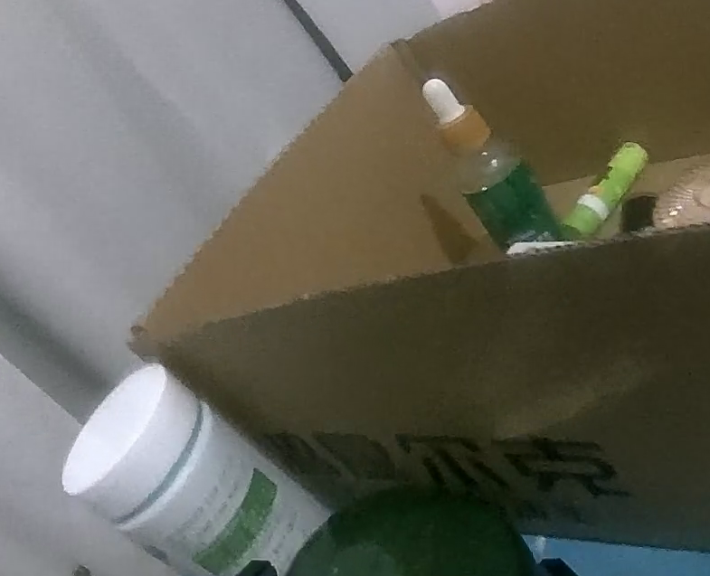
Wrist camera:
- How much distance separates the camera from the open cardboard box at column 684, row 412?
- about 12.3 centimeters
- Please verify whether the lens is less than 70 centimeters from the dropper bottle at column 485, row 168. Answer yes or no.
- yes
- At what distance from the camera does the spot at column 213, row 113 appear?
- about 118.8 centimeters
